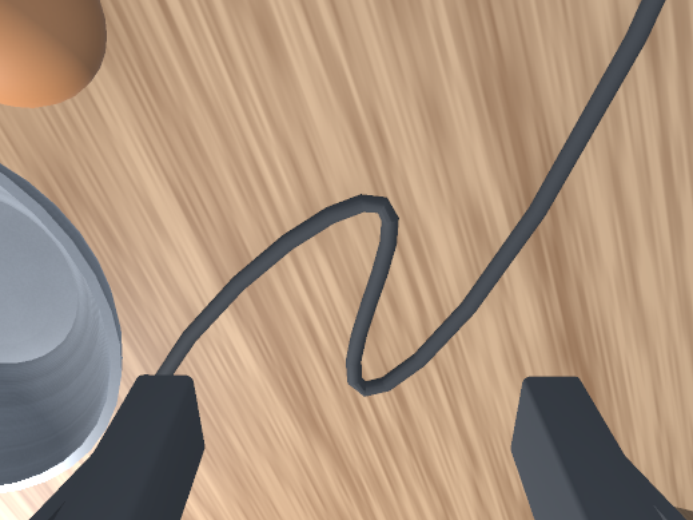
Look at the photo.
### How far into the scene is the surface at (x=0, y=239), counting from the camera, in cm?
In camera coordinates, the surface at (x=0, y=239) has a depth of 16.7 cm.

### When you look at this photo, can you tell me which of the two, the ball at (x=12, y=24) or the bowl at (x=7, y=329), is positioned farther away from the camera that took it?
Looking at the ball at (x=12, y=24) and the bowl at (x=7, y=329), the one further back is the bowl.

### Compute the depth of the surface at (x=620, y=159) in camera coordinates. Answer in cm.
The distance between the lens and the surface at (x=620, y=159) is 15.7 cm.

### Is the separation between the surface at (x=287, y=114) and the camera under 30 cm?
Yes

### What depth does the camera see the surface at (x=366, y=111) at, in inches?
The surface at (x=366, y=111) is at a depth of 6.1 in.

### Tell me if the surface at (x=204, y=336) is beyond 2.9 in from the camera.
Yes

